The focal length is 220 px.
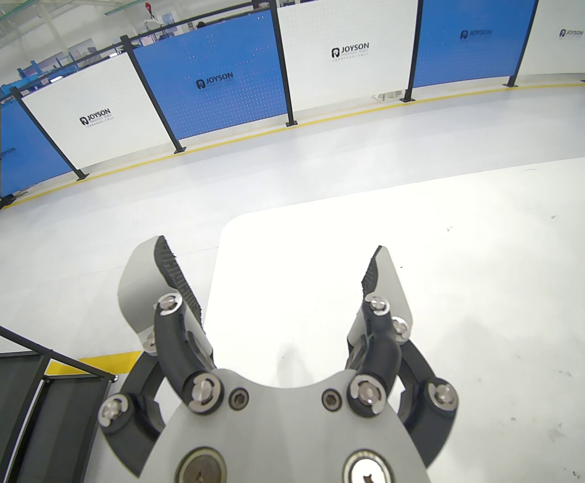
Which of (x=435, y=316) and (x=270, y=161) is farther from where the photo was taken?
(x=270, y=161)

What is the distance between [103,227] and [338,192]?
1906 millimetres

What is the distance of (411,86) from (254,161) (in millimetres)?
2040

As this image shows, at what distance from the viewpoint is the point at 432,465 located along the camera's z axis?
170 mm

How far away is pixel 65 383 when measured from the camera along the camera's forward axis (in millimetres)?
949

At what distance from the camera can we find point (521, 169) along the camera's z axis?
0.400 m

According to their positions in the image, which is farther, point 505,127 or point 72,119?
point 72,119

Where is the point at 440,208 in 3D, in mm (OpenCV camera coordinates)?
(270, -68, 369)

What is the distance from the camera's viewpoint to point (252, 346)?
268 millimetres

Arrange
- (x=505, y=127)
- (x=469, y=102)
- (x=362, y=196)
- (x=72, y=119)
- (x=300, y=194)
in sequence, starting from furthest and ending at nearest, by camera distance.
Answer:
(x=469, y=102), (x=72, y=119), (x=505, y=127), (x=300, y=194), (x=362, y=196)

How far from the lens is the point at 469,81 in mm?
2439

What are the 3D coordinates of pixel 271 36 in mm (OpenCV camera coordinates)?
(-128, -2051, 2022)

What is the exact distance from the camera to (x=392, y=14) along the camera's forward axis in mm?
1925

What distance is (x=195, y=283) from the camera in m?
1.248

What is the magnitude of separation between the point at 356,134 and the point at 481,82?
1959 millimetres

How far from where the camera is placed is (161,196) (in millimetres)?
1920

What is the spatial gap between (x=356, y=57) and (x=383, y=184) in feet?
5.418
